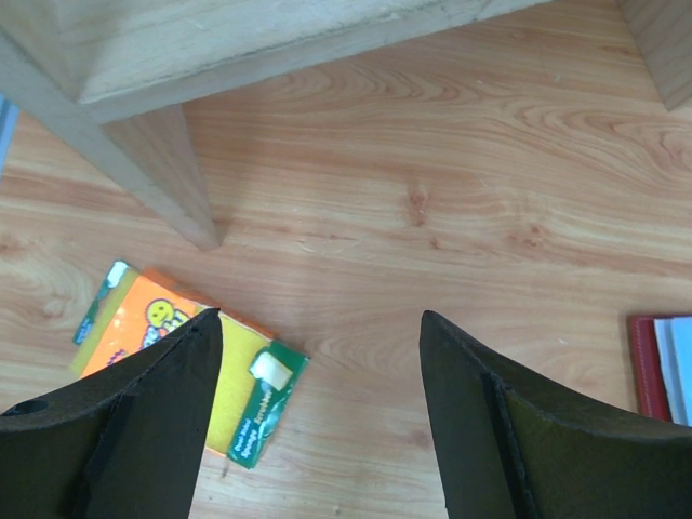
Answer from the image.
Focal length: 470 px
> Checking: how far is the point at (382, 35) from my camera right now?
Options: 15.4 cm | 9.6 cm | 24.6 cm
15.4 cm
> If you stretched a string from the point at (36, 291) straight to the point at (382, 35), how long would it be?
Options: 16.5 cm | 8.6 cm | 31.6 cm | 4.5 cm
31.6 cm
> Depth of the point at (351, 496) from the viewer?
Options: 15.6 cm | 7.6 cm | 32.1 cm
32.1 cm
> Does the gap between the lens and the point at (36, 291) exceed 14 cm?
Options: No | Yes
Yes
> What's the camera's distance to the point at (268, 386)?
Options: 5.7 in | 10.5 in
10.5 in
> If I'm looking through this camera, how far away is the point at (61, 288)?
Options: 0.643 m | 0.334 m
0.334 m
